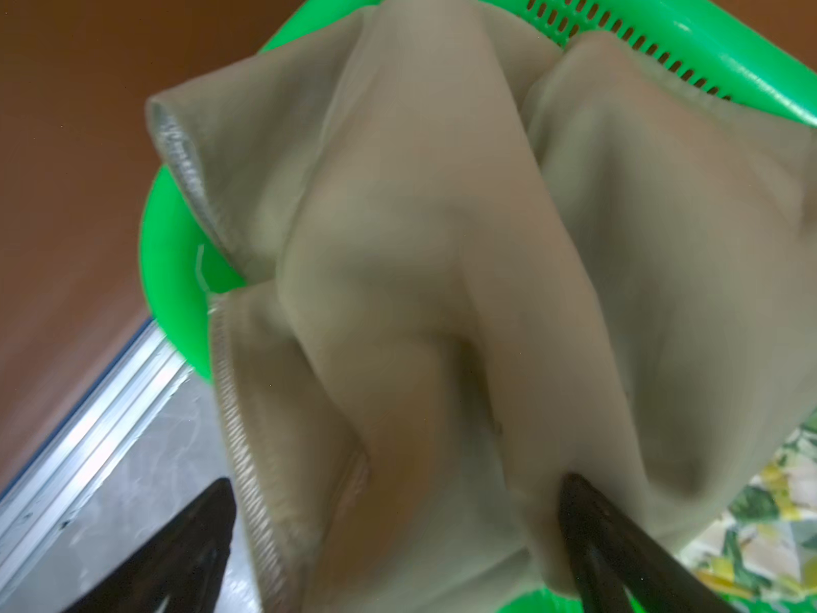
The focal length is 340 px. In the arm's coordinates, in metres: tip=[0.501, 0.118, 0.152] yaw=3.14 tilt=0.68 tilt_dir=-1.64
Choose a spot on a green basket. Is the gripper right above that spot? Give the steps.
Green basket: at (686, 32)
Spot straight below the gripper: (392, 427)
Offset right in the image ≈ 0.142 m
Offset up in the image ≈ 0.183 m
Image right, in the arm's axes = (cos(yaw), sin(yaw)) = (cos(3.14), sin(3.14)) = (-1.000, 0.002)
Image up, in the arm's axes = (-sin(yaw), cos(yaw)) = (-0.002, -1.000)
Move = offset right × image right + offset up × image up = 0.142 × (-1.000, 0.002) + 0.183 × (-0.002, -1.000) = (-0.142, -0.183) m
Goal = tip + move = (0.501, 0.118) + (-0.142, -0.183) = (0.359, -0.065) m
Distance to move = √((-0.142)² + (-0.183)²) = 0.232 m
Lined up (within 0.02 m)? 0.232 ≥ 0.02, so no
